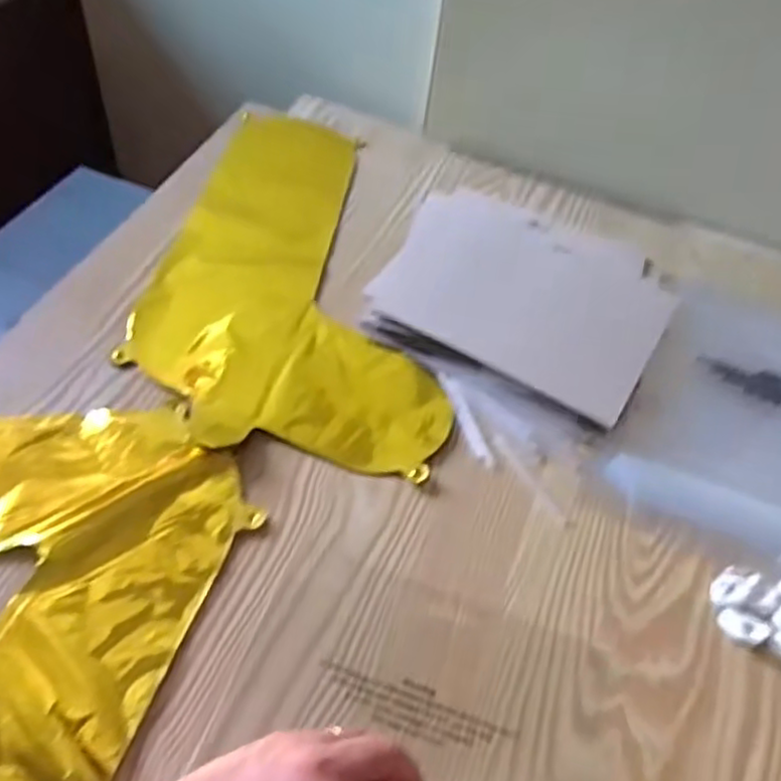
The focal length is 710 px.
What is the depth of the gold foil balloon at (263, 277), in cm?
59.0
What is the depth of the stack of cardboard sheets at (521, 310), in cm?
56.7
